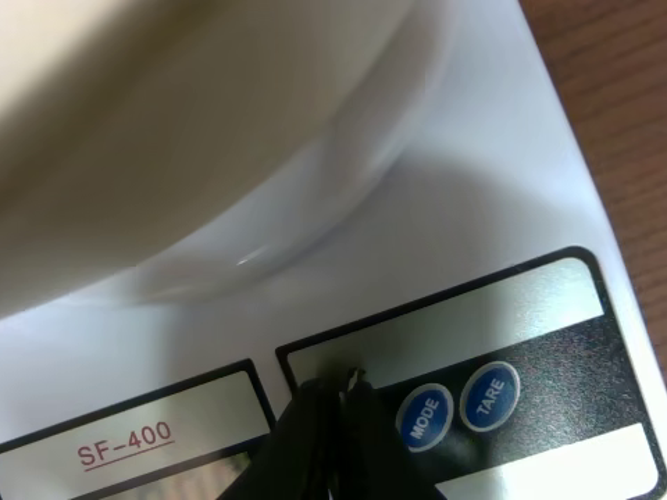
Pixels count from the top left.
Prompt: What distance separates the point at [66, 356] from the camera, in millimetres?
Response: 100 millimetres

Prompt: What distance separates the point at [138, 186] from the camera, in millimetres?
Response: 92 millimetres

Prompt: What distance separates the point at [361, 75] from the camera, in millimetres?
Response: 88 millimetres

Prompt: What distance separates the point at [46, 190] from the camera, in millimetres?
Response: 92 millimetres

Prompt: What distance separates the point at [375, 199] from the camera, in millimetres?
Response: 93 millimetres

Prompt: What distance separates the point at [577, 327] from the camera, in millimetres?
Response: 90 millimetres

